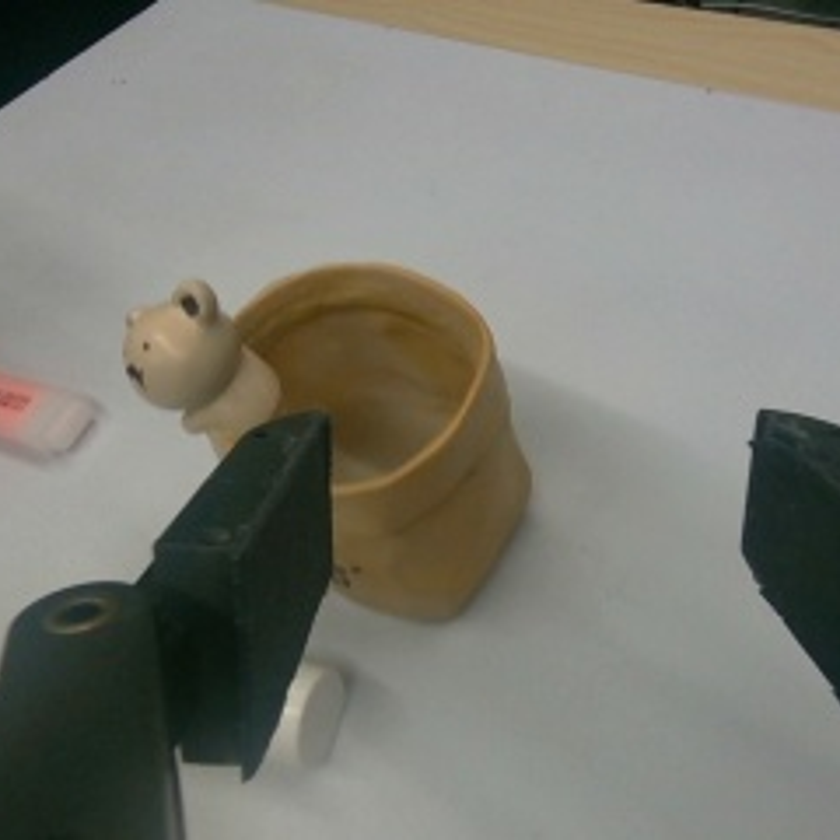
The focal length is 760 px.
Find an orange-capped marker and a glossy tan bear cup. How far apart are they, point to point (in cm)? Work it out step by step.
Orange-capped marker: at (22, 411), depth ≈ 28.7 cm
Glossy tan bear cup: at (372, 341), depth ≈ 22.2 cm
Offset in the image plane ≈ 14.3 cm
Depth offset = 28.7 − 22.2 = 6.5 cm
Distance = √(offset in the image plane² + depth offset²) = √(14.3² + 6.5²) = 15.7 cm
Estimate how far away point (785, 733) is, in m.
0.187
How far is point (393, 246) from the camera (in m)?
0.323
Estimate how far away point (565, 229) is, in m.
0.309
